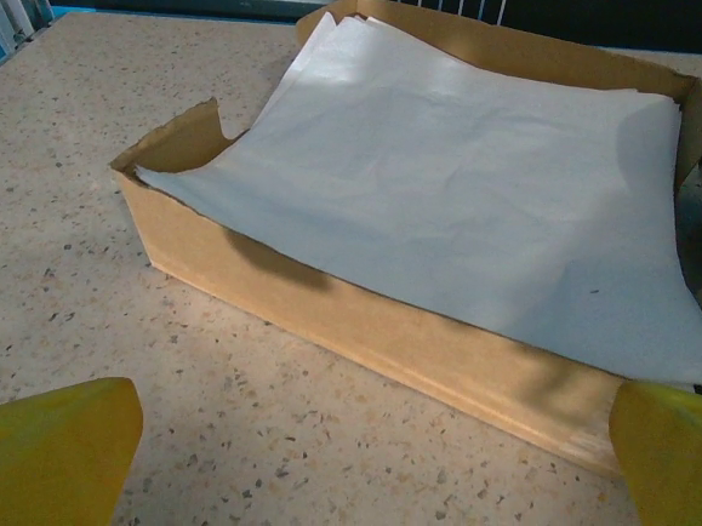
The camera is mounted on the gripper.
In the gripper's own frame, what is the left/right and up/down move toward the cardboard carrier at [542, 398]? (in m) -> right: 0.052, then down: 0.038
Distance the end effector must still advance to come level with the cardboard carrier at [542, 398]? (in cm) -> 4.0
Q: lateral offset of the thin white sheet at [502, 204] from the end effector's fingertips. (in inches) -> right: 2.2
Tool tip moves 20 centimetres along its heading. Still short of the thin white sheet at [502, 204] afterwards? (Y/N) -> N
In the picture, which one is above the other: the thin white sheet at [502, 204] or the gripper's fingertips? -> the thin white sheet at [502, 204]
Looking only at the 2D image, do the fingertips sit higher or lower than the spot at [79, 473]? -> higher
